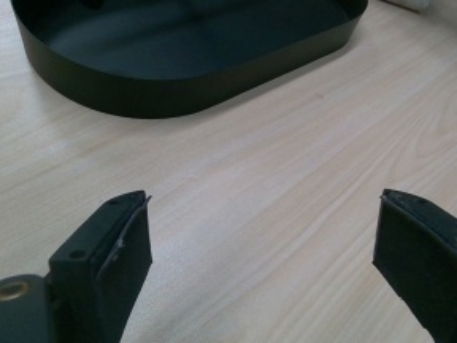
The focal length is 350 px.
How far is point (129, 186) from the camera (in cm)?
17.7
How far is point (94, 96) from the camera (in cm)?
19.0
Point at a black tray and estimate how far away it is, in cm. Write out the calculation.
Pixel: (146, 59)
Edges: (29, 58), (318, 58)
Size in pixels = 318 − 29 = 289 px
True size ≈ 20.4 cm
Depth = focal length × true size ÷ size in pixels = 350 × 20.4 ÷ 289 = 24.7 cm
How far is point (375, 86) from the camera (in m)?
0.278
